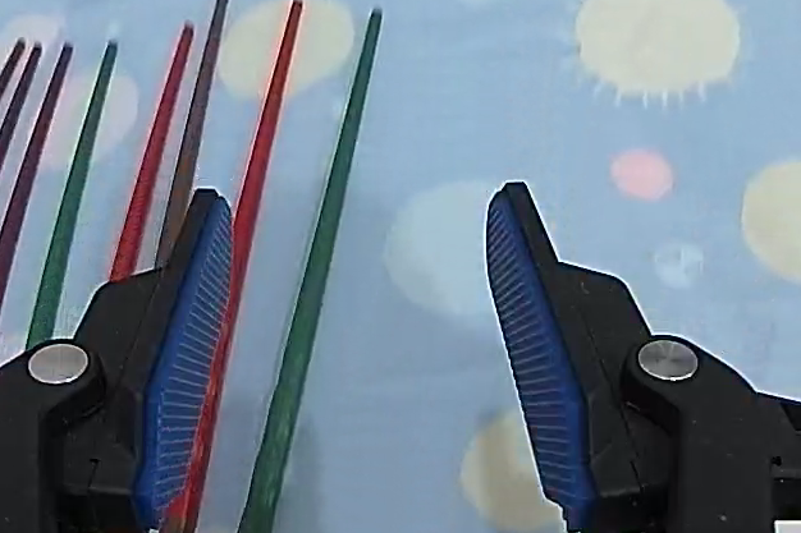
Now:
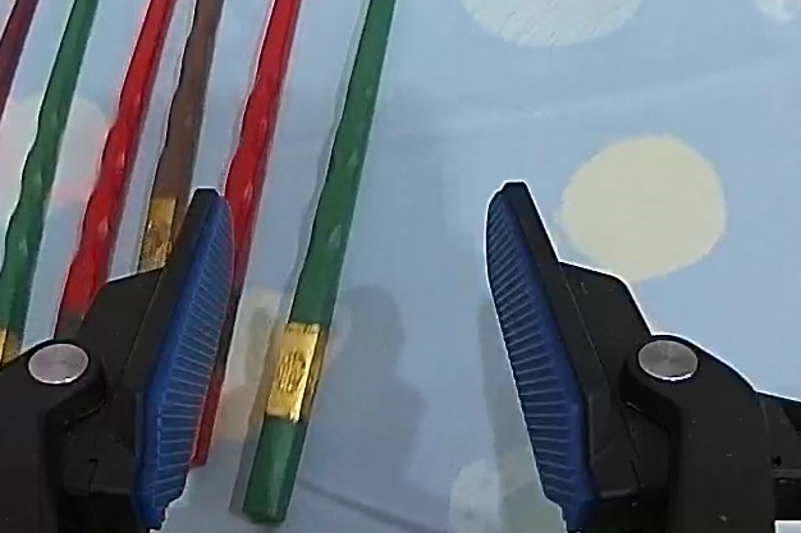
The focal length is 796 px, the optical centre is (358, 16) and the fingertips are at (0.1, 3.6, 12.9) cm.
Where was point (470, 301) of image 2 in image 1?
out of view
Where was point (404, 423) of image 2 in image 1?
out of view
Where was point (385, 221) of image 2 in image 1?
[315, 476]
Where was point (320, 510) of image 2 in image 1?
out of view
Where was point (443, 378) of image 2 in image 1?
out of view
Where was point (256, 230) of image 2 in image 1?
[208, 475]
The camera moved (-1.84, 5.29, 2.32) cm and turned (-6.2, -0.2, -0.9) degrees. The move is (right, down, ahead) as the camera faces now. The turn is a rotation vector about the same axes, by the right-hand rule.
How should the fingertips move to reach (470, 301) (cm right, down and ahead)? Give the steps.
In image 1: out of view, so can't triangulate
Depth ≈ 15.1 cm
Right of the camera ≈ 2.2 cm
Down from the camera ≈ 5.7 cm
From the fingertips = (right, down, depth) - fingertips = (2.2, 5.7, 15.1) - (0.1, 3.6, 12.9) = (2.1, 2.1, 2.2) cm
Between the fingers? no
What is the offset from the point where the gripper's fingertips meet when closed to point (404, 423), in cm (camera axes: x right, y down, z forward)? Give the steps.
In image 1: out of view, so can't triangulate
Depth ≈ 13.5 cm
Right of the camera ≈ 0.9 cm
Down from the camera ≈ 7.6 cm
From the fingertips = (right, down, depth) - fingertips = (0.9, 7.6, 13.5) - (0.1, 3.6, 12.9) = (0.8, 4.0, 0.6) cm
Between the fingers? no
